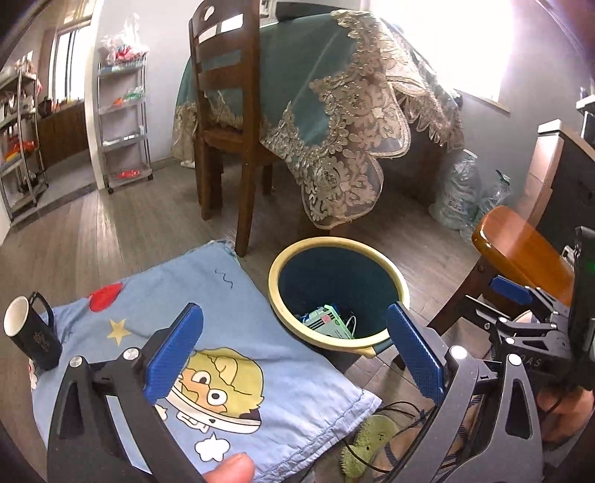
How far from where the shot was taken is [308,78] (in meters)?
0.369

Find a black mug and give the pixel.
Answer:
[32, 331]

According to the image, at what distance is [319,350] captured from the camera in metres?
0.316

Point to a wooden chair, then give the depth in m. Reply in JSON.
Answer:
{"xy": [227, 111], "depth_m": 0.616}

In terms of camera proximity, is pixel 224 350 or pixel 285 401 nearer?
pixel 285 401

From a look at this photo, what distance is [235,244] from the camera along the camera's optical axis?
80.7 cm

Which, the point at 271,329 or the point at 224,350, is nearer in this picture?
the point at 224,350

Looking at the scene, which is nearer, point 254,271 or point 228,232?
point 254,271

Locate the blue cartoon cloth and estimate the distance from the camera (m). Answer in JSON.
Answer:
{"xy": [223, 368], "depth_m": 0.279}

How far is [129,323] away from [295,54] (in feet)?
1.977

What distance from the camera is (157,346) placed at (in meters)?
0.073

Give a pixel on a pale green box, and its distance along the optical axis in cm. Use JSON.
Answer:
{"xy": [329, 321], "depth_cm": 43.4}

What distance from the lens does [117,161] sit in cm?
115.1

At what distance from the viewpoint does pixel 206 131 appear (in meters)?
0.738

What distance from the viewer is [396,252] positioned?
3.038 feet

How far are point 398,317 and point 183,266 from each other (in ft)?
1.359

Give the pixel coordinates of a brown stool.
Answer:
(521,249)

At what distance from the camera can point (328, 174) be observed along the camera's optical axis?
42.7 centimetres

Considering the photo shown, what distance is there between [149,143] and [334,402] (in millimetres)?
1764

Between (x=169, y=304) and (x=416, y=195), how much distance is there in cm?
158.0

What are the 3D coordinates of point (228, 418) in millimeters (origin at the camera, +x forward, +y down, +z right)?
(217, 222, -85)

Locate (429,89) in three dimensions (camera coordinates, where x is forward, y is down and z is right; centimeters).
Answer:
(50.7, -48.6, 42.6)
